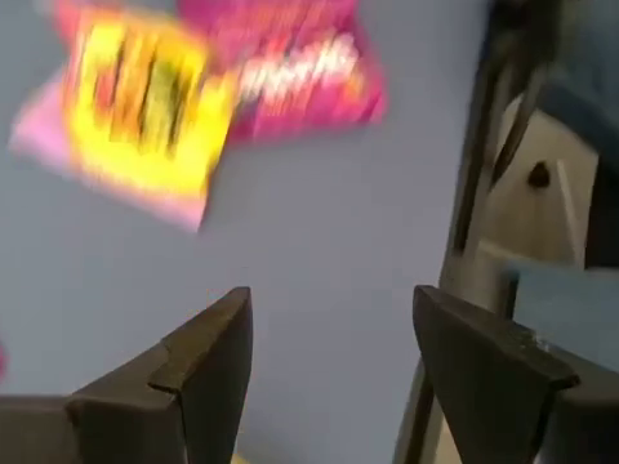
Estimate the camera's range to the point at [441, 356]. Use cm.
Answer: That's 9.0 centimetres.
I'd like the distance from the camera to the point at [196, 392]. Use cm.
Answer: It's roughly 6.3 centimetres from the lens.
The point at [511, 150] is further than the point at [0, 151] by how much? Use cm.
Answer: It's 4.0 centimetres farther away.
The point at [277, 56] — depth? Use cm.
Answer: Depth: 17.8 centimetres.
